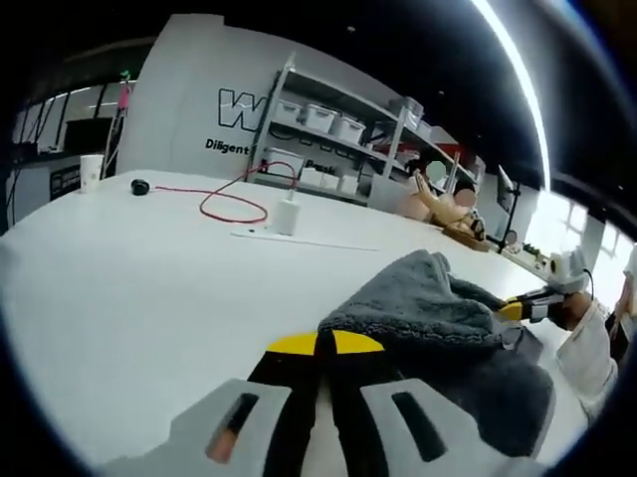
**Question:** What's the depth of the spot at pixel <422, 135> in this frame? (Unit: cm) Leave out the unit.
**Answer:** 250.0

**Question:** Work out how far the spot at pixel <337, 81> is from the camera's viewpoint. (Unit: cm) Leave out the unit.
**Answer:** 223.6

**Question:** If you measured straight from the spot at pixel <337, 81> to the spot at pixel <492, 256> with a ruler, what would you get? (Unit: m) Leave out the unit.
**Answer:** 2.668

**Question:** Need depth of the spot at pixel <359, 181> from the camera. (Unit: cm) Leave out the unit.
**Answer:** 274.5

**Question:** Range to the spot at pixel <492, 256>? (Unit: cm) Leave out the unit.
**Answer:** 96.2

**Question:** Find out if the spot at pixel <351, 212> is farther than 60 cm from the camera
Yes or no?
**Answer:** yes

